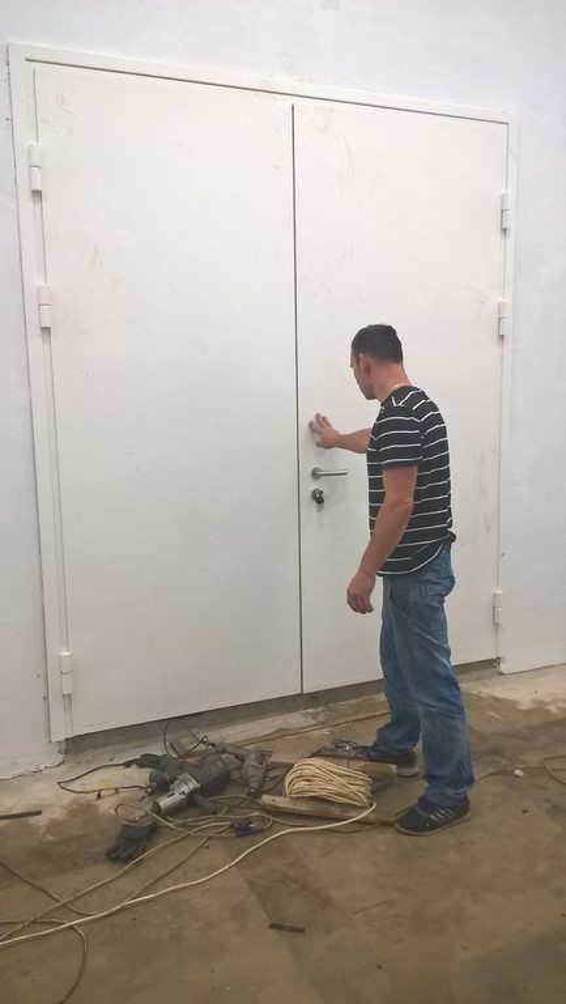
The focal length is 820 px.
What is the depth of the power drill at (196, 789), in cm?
300.0
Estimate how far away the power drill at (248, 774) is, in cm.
315.5
